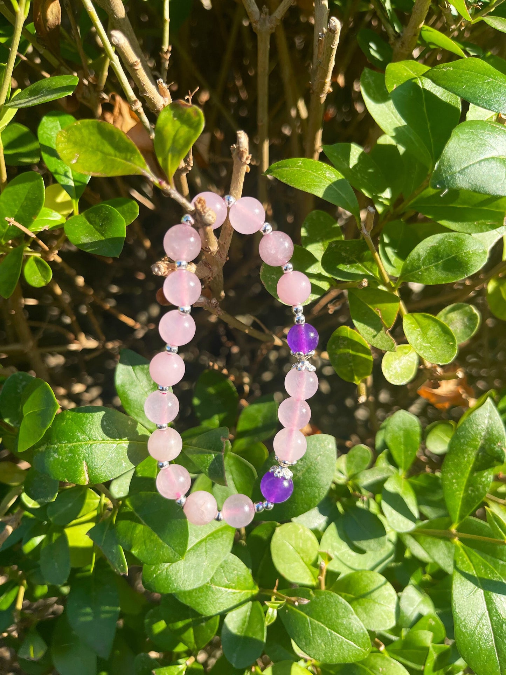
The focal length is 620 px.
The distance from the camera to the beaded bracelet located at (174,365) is 0.149 meters.
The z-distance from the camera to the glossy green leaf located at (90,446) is 0.140 meters.
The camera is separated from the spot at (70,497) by 0.150 meters.
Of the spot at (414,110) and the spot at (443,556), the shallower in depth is the spot at (414,110).
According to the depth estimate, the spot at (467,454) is 0.149 meters from the camera.
